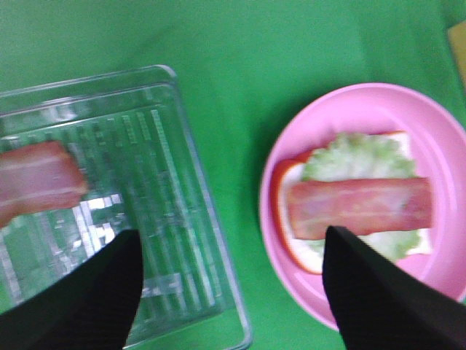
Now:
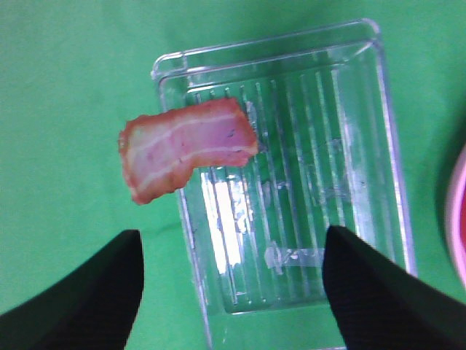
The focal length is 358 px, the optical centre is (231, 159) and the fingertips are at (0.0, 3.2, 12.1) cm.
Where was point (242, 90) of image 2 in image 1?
[65, 133]
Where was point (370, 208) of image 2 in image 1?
[204, 230]
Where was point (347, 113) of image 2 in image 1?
[171, 147]
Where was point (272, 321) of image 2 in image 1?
out of view
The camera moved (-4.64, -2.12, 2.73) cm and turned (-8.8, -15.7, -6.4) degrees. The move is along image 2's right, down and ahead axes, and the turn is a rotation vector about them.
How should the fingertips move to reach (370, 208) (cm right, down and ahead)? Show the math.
In image 1: (204, 230)
Lens distortion: small
Corrected for the turn = (204, 230) rotated by (8.8, 15.7, 6.4) degrees = (298, 177)
Disparity in x = 298 - 370 = -72 px
Pixels from centre = 298 - 231 = 67 px
Depth = (focal length · move right - pixels from centre · move ahead) / disparity = (358 · (-4.64) - 67 · 2.73) / (-72) = (-1661.12 - 182.91) / (-72) = -1844.03 / (-72) = 25.6 cm
Right of the camera = (x - centre x) · depth / focal length = (370 - 231) · 25.6 / 358 = 9.9 cm
Down from the camera = (y - centre y) · depth / focal length = (208 - 159) · 25.6 / 358 = 3.5 cm
Offset = (right, down, depth) - fingertips = (9.9, 3.5, 25.6) - (0.0, 3.2, 12.1) = (9.9, 0.3, 13.5) cm
Between the fingers? no
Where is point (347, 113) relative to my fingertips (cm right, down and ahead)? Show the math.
In image 1: (171, 147)
Lens distortion: small
Corrected for the turn = (171, 147) rotated by (8.8, 15.7, 6.4) degrees = (274, 90)
Disparity in x = 274 - 347 = -73 px
Pixels from centre = 274 - 231 = 43 px
Depth = (focal length · move right - pixels from centre · move ahead) / disparity = (358 · (-4.64) - 43 · 2.73) / (-73) = (-1661.12 - 117.39) / (-73) = -1778.51 / (-73) = 24.4 cm
Right of the camera = (x - centre x) · depth / focal length = (347 - 231) · 24.4 / 358 = 7.9 cm
Down from the camera = (y - centre y) · depth / focal length = (113 - 159) · 24.4 / 358 = -3.1 cm
Offset = (right, down, depth) - fingertips = (7.9, -3.1, 24.4) - (0.0, 3.2, 12.1) = (7.9, -6.3, 12.3) cm
Between the fingers? no
